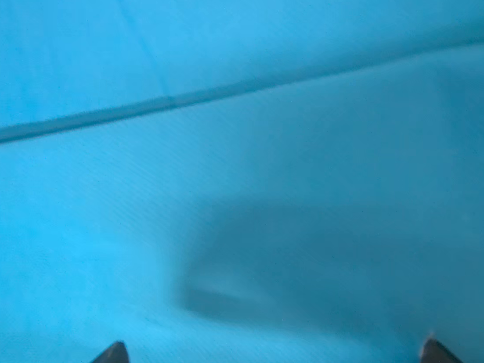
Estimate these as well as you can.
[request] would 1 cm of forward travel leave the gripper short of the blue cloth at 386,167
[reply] yes
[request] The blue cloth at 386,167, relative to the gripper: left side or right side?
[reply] right
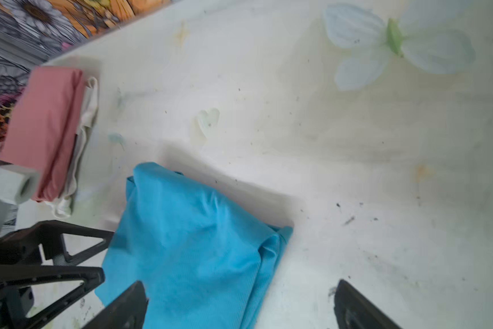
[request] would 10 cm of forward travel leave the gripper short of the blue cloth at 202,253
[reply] no
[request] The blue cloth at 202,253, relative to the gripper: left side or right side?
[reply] left
